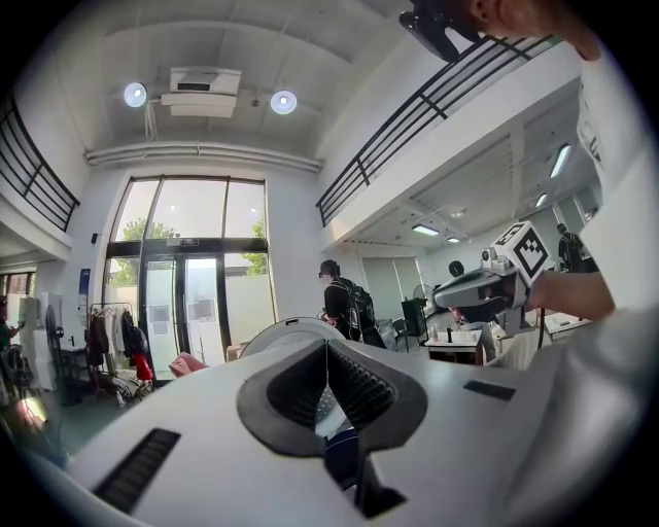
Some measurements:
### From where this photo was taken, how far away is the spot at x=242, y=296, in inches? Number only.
107.7

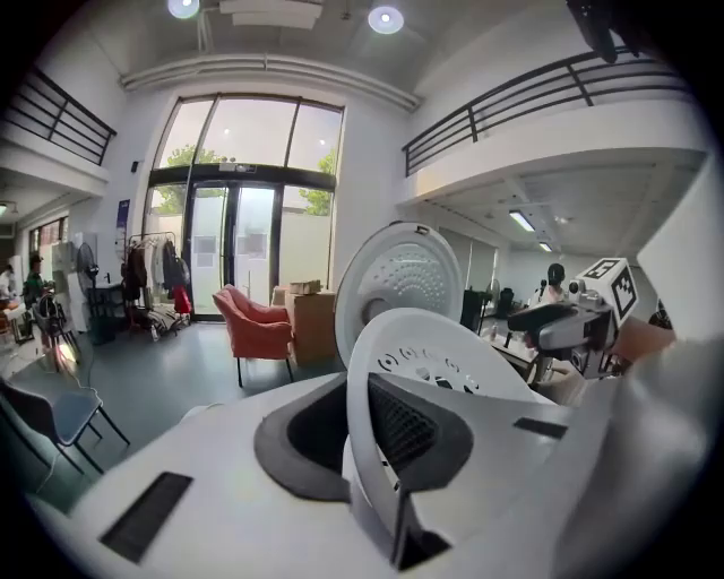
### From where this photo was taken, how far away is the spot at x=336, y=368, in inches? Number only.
71.9

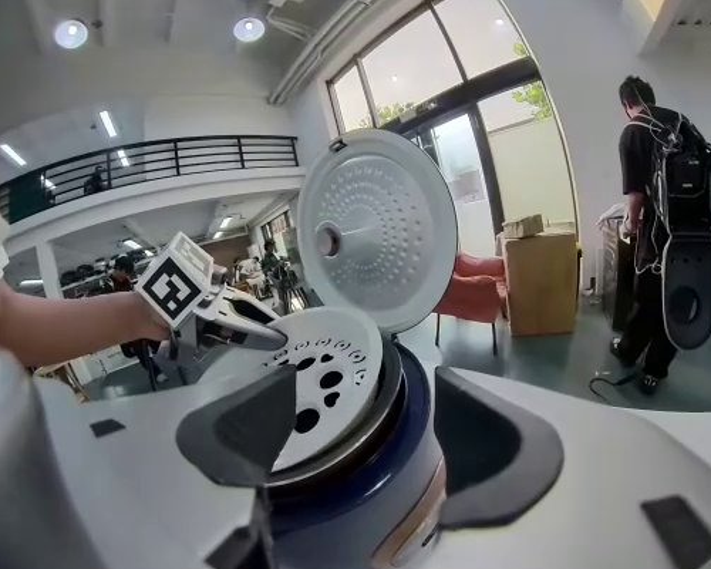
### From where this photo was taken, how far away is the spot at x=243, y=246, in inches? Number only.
273.2

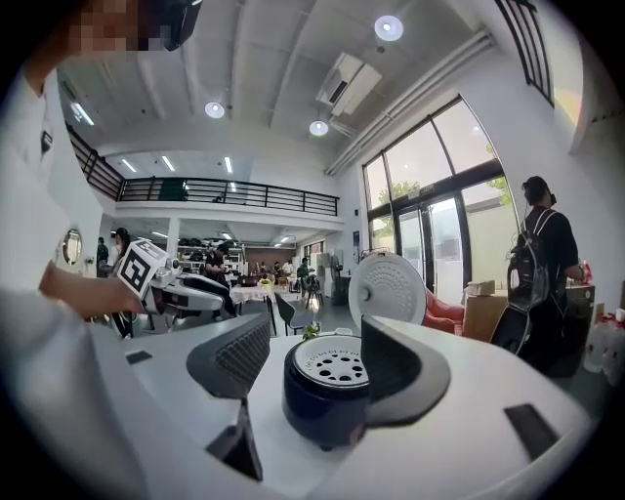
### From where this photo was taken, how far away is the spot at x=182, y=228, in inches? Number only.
168.9

